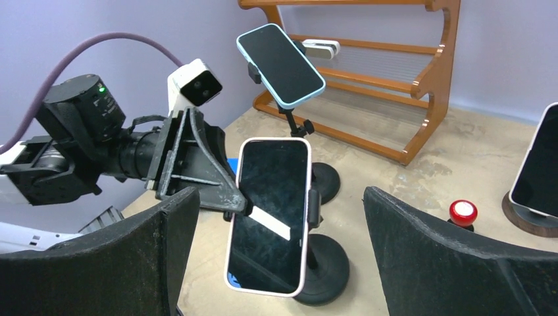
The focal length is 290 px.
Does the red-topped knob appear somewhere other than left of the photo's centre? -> Yes.
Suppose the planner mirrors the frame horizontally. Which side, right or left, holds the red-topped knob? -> Left.
